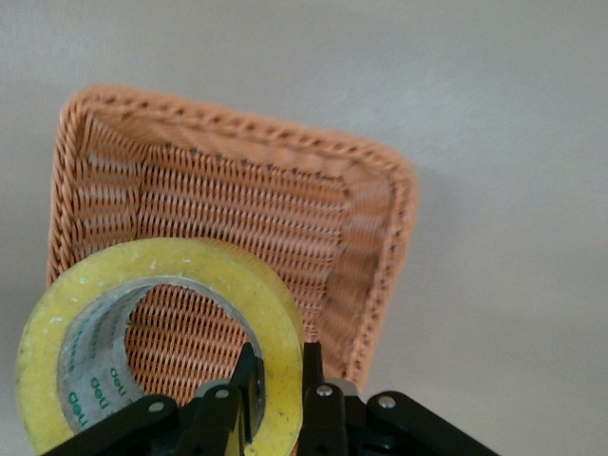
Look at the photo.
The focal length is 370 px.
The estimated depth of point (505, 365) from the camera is 0.331 m.
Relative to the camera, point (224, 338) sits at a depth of 0.332 m.
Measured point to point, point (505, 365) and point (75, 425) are 0.334 m apart.
